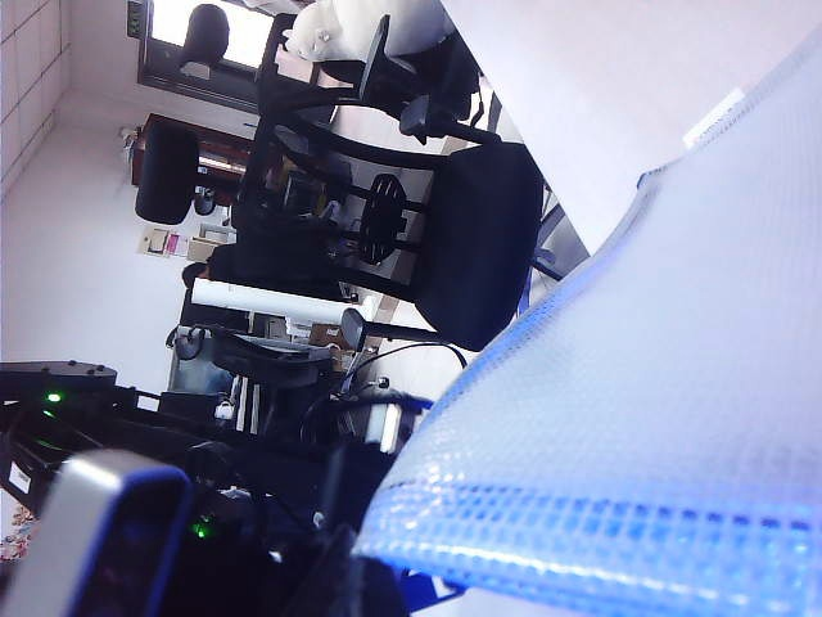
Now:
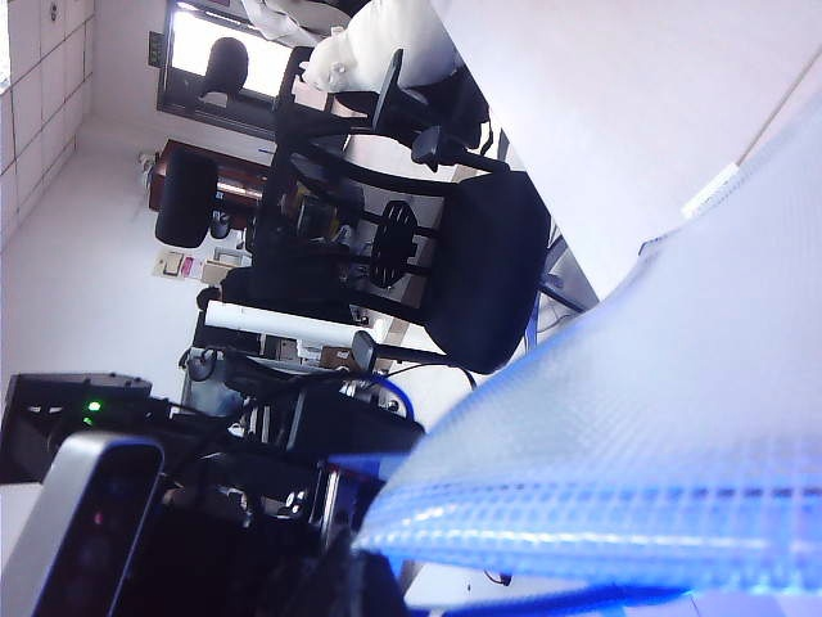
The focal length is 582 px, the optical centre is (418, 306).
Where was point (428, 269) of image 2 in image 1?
[418, 245]
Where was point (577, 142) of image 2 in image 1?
[576, 106]
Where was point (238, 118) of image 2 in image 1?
[220, 91]
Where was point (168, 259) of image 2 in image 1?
[153, 236]
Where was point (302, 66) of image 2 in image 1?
[285, 34]
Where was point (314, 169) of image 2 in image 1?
[299, 142]
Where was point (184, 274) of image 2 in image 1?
[169, 251]
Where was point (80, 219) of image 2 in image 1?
[61, 196]
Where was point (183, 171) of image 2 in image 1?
[162, 144]
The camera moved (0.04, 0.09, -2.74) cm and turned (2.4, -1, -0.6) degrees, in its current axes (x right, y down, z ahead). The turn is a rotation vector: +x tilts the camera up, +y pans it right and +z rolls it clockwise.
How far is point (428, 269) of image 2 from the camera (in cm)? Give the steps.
Same point in image 1: (418, 245)
Lens distortion: small
Corrected for the turn = (418, 245) rotated by (-2.4, 1, 0.6) degrees = (429, 270)
Parallax in x = 429 − 428 = 1 px, too small to triangulate
Depth ≈ 176.7 cm
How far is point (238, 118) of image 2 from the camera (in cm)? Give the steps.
Same point in image 1: (220, 91)
Lens distortion: small
Corrected for the turn = (220, 91) rotated by (-2.4, 1, 0.6) degrees = (236, 117)
Parallax in x = 236 − 238 = -2 px, too small to triangulate
Depth ≈ 454.5 cm
